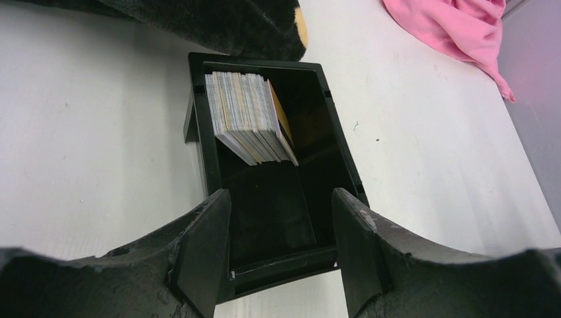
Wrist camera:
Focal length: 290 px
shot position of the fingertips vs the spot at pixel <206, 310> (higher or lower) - higher
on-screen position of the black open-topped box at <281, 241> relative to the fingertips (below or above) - below
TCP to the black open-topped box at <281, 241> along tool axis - 2.9 cm
